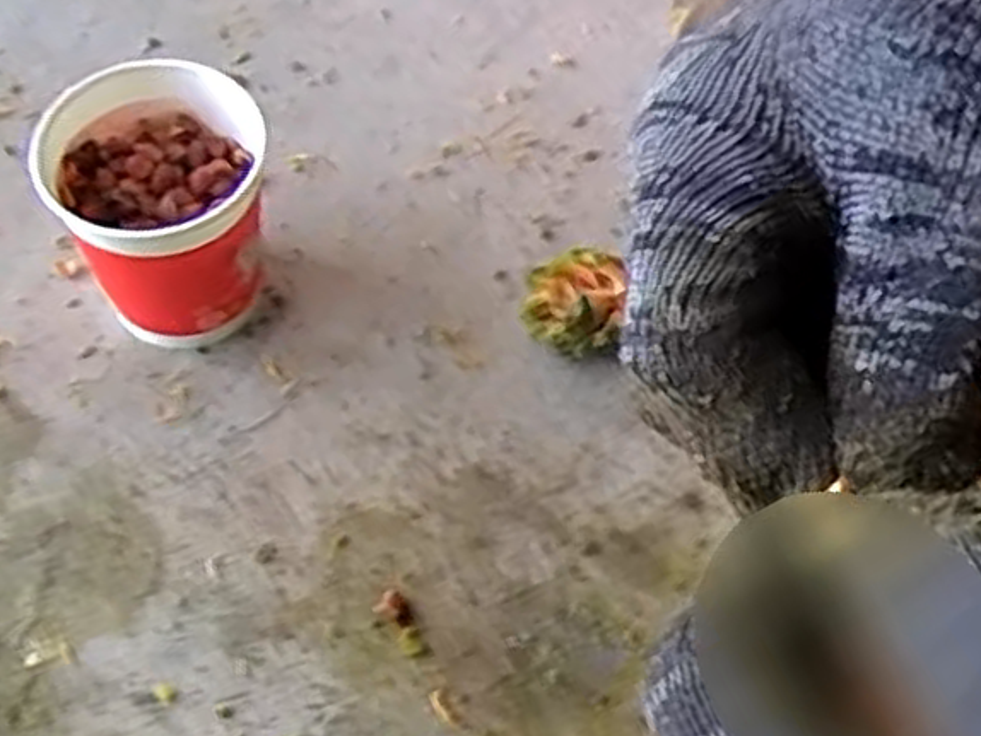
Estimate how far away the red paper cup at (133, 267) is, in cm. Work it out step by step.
Edge pixels: (160, 59), (160, 347)
True size ≈ 10.0 cm
Size in pixels = 347 − 59 = 288 px
Focal length ≈ 1190 px
Depth = focal length × true size ÷ size in pixels = 1190 × 10.0 ÷ 288 = 41.3 cm
